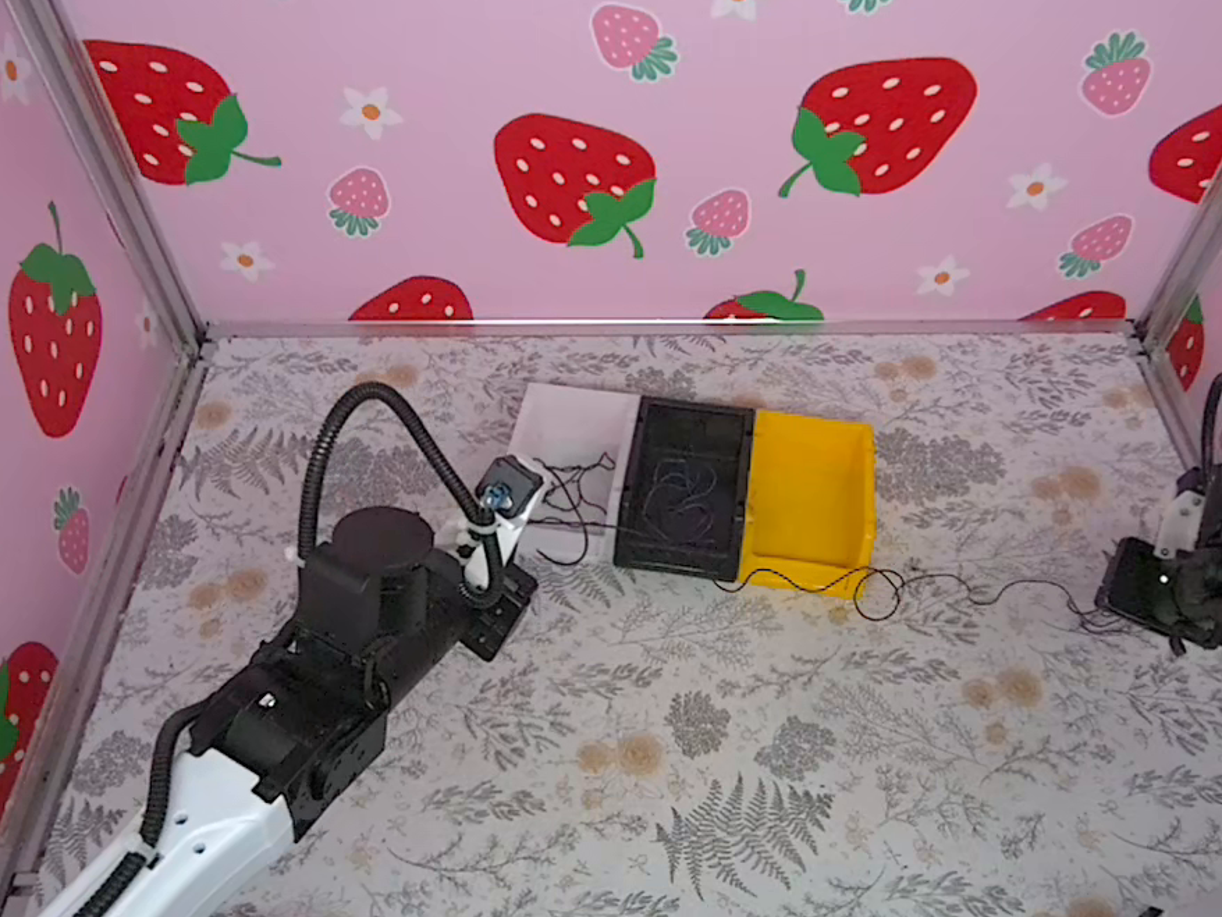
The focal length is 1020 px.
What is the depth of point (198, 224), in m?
1.15
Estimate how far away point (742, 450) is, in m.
1.03
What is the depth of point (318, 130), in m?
1.07
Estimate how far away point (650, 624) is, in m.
0.99
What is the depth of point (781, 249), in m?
1.19
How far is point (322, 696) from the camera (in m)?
0.58
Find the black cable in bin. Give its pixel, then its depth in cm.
(671, 505), 106.3 cm
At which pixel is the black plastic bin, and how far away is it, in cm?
(688, 466), 106.7 cm
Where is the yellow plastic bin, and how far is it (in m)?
(812, 528), 1.044 m
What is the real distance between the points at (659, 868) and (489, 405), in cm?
53.7
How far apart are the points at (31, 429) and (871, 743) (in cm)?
83.4
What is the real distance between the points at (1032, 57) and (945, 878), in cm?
77.5
